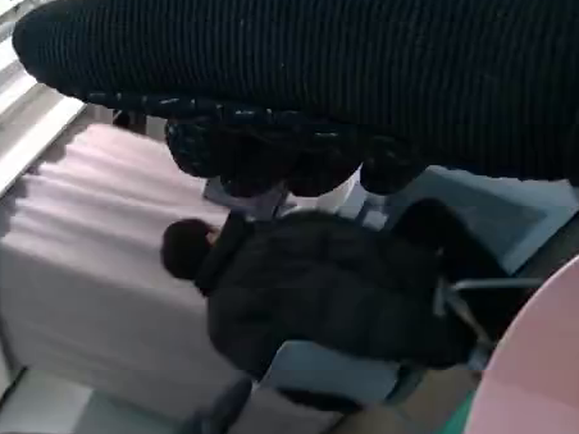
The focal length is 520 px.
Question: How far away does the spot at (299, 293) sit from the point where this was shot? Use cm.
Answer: About 116.4 cm.

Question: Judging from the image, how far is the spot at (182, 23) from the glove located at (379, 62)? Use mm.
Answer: About 27 mm.

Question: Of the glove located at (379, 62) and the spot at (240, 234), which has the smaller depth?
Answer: The glove located at (379, 62).

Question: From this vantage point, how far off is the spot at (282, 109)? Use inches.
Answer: About 2.9 in.

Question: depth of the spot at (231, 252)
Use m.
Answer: About 1.310 m.

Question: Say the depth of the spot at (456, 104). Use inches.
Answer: About 2.6 in.

